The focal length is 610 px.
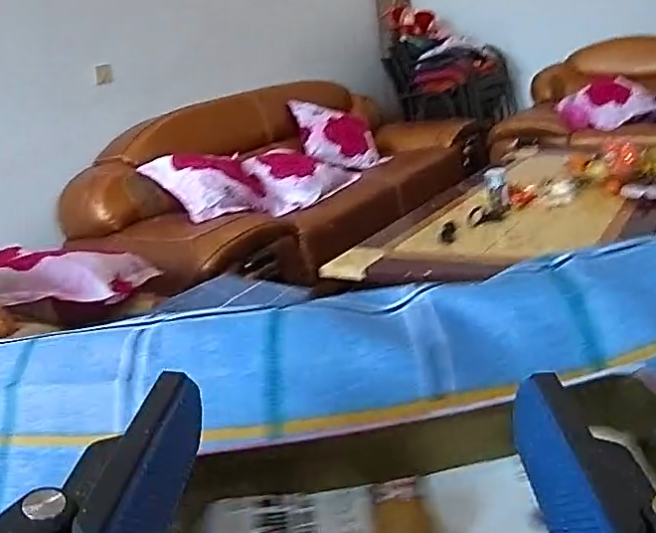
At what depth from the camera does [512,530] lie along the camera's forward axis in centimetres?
22.1

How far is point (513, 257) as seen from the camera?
1351mm

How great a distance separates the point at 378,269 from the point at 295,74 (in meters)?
2.383

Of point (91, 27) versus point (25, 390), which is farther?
point (91, 27)

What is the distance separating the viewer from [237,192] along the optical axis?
224.9 cm

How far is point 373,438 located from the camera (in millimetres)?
243

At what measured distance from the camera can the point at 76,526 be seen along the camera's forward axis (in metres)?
0.074

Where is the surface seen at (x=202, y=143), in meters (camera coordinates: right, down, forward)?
(-0.561, -0.539, 2.638)

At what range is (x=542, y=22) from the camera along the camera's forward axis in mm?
3669

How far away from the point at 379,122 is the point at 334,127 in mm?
721

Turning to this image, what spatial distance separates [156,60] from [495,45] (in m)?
2.356

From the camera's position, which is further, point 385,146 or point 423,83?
point 423,83

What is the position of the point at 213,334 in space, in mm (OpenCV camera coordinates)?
(-61, 37, 323)

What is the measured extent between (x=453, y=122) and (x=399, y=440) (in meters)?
3.343

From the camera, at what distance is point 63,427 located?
0.985 ft

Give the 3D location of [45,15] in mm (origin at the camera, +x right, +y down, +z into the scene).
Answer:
(-1227, -1052, 2261)

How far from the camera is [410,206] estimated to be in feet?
8.971

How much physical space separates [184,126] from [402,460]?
256.2 centimetres

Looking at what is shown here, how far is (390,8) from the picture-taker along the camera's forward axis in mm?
4112

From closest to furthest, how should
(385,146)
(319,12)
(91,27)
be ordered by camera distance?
(91,27), (385,146), (319,12)

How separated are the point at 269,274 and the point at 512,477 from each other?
181.3cm

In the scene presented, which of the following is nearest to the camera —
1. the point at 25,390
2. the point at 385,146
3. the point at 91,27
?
the point at 25,390
